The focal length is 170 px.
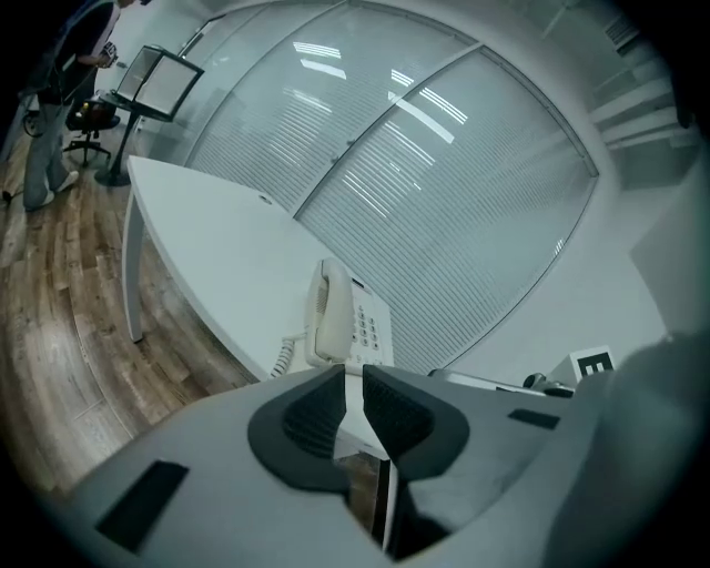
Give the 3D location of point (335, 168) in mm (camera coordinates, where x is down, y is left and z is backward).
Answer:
(-528, 92, -674)

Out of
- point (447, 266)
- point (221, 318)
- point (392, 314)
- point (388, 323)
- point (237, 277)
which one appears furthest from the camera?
point (392, 314)

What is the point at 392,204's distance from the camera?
67.4cm

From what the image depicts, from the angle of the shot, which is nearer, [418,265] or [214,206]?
[214,206]

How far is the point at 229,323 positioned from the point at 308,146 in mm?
853

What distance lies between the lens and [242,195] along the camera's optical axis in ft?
1.65

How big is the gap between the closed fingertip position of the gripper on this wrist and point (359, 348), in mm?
172

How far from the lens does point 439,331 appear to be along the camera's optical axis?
29.58 inches

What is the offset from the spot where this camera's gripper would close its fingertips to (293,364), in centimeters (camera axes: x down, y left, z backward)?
(5.0, 8.7, -8.4)

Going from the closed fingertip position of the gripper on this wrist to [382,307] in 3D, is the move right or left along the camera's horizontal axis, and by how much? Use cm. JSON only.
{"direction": "right", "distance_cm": 10.2}

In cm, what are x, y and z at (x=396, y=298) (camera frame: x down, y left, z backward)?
(7.2, -18.9, -76.0)

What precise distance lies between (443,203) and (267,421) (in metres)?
0.81

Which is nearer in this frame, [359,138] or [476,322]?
[359,138]

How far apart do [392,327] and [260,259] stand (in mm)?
663

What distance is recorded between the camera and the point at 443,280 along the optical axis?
0.70 metres

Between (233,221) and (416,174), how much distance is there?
702 mm

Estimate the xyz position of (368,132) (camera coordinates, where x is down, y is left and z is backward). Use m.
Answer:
(-0.688, -0.059, -0.608)

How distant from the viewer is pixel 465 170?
57.5 cm

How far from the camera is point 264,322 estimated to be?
0.696ft

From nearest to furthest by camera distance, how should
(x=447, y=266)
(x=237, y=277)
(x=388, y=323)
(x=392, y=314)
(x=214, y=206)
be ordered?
(x=237, y=277)
(x=214, y=206)
(x=388, y=323)
(x=447, y=266)
(x=392, y=314)

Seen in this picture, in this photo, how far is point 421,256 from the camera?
0.70 metres

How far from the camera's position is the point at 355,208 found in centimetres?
70.6

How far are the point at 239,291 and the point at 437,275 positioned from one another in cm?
72.4

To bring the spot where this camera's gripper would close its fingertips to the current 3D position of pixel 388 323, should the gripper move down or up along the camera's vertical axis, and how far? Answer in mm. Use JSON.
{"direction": "down", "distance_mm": 92}

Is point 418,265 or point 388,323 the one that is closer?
point 388,323

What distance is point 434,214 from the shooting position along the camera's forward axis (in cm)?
64.9

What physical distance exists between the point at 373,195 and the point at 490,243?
57.0 centimetres
